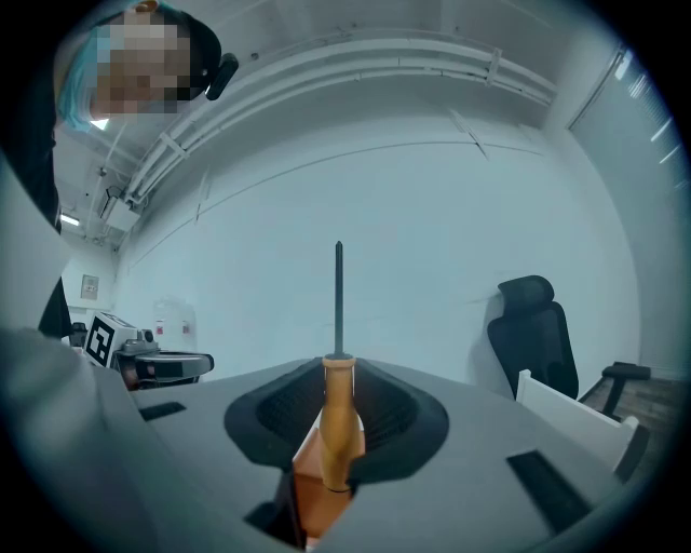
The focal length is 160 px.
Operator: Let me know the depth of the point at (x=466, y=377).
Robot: Around 60.7 centimeters.
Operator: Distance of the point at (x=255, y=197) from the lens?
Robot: It's 107.6 centimeters away.
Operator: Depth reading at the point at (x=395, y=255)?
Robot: Approximately 79.9 centimeters.
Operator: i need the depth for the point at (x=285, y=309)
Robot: Its depth is about 87.0 centimeters.
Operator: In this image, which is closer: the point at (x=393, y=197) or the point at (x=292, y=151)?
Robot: The point at (x=393, y=197) is nearer.
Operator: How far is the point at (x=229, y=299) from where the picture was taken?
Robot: Around 96.9 centimeters.
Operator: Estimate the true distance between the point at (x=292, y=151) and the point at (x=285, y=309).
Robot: About 123.5 centimeters.
